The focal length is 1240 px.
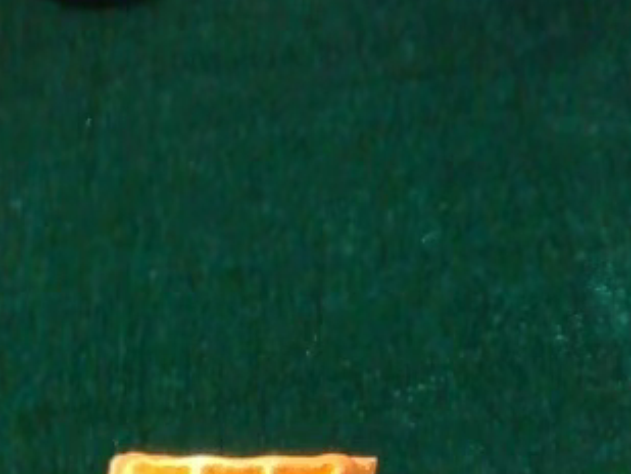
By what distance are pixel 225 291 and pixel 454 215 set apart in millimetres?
93

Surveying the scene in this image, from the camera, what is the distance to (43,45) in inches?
21.66

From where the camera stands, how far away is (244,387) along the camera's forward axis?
1.446 feet

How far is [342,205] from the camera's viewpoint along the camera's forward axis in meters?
0.485

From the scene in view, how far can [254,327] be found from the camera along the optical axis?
0.455 meters

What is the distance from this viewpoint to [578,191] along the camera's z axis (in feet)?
1.576

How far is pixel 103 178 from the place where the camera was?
1.649 feet

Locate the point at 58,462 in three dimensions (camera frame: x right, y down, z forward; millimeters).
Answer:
(-89, 78, 429)

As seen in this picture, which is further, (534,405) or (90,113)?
(90,113)

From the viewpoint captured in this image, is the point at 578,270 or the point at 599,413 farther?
the point at 578,270

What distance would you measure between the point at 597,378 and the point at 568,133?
11.2cm

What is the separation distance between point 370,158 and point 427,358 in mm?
96

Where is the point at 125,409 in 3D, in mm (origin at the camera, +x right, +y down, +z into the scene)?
(-67, 61, 439)

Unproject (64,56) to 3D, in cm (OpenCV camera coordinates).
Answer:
(-10.9, -7.9, 54.5)

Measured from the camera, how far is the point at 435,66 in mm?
525

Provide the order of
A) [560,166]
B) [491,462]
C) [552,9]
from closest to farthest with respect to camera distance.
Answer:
[491,462], [560,166], [552,9]

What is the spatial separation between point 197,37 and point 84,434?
193 mm

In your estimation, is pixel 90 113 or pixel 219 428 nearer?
pixel 219 428

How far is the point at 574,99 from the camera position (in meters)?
0.509

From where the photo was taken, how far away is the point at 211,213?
1.601 feet

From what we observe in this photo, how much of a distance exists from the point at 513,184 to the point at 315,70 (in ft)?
0.335

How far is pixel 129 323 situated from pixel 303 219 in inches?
3.08

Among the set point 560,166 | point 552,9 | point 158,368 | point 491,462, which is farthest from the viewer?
point 552,9
